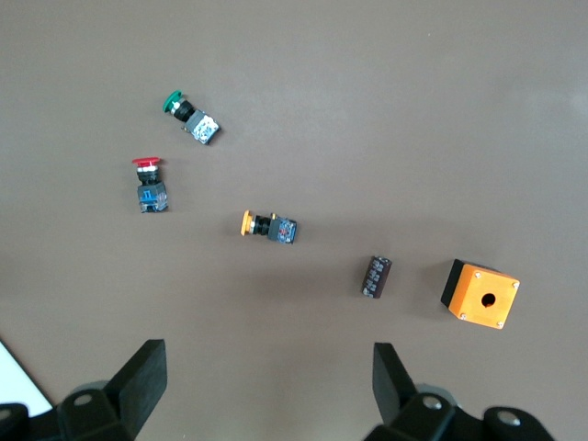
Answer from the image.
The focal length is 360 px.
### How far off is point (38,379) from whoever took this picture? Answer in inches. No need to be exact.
The camera is 23 inches from point (38,379).

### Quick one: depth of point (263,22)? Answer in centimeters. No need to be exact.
Its depth is about 50 centimeters.

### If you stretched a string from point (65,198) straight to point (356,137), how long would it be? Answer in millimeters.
Estimated: 454 millimeters.

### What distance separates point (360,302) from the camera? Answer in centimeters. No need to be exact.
About 58 centimeters.

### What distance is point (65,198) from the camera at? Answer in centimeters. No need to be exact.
Somewhere near 54 centimeters.

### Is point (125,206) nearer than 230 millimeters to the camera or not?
nope

